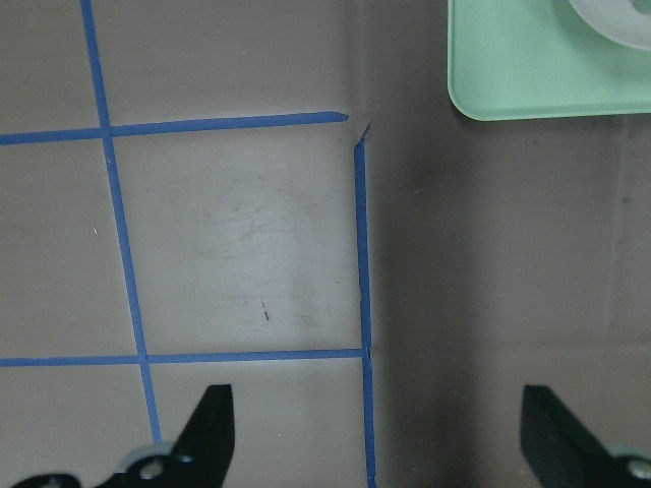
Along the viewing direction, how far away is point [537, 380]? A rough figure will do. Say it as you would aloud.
Fifty centimetres.

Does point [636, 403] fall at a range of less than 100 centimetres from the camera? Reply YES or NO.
YES.

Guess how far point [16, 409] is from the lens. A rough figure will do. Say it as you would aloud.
Fifty-four centimetres.

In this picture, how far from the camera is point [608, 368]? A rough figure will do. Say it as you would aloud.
Forty-nine centimetres.

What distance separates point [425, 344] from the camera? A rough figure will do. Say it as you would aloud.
Forty-nine centimetres.

